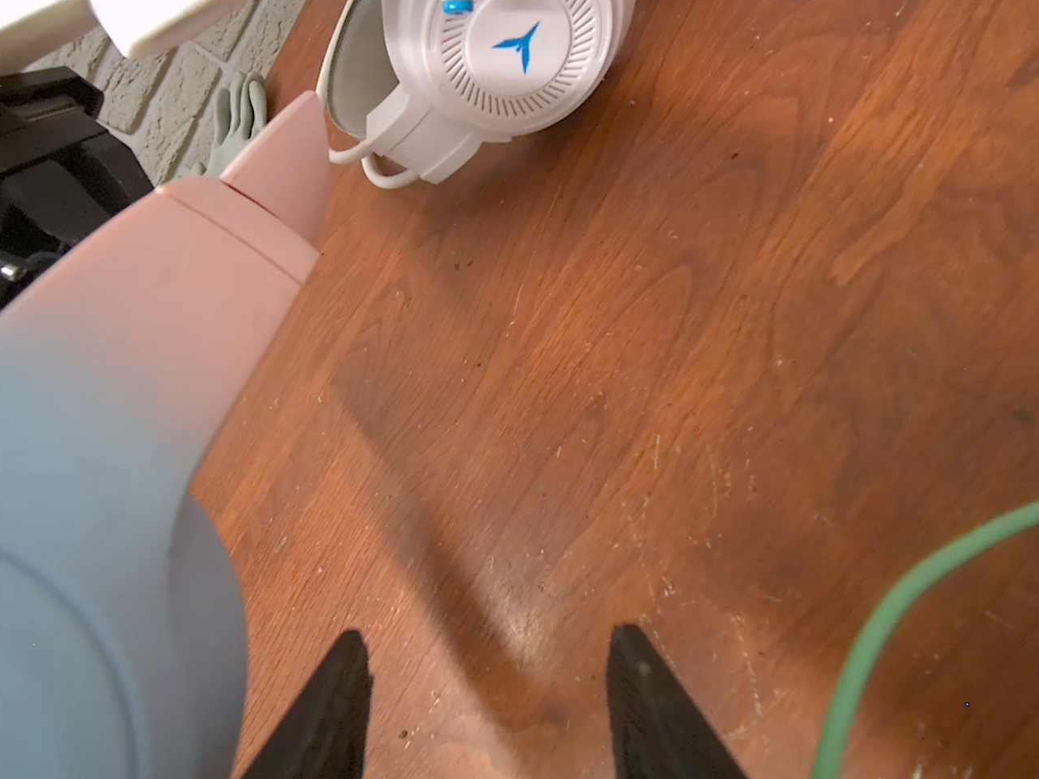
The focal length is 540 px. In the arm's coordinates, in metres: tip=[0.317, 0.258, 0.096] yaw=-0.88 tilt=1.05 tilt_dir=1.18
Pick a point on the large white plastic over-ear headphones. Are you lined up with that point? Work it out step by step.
Large white plastic over-ear headphones: at (456, 68)
Spot straight below the gripper: (675, 629)
Offset right in the image ≈ -0.035 m
Offset up in the image ≈ 0.182 m
Image right, in the arm's axes = (cos(yaw), sin(yaw)) = (cos(-0.88), sin(-0.88)) = (0.637, -0.771)
Image up, in the arm's axes = (-sin(yaw), cos(yaw)) = (0.771, 0.637)
Move = offset right × image right + offset up × image up = -0.035 × (0.637, -0.771) + 0.182 × (0.771, 0.637) = (0.118, 0.143) m
New position = tip + move = (0.317, 0.258) + (0.118, 0.143) = (0.435, 0.401) m
Distance to move = √(0.118² + 0.143²) = 0.185 m
Lined up (within 0.02 m)? 0.185 ≥ 0.02, so no
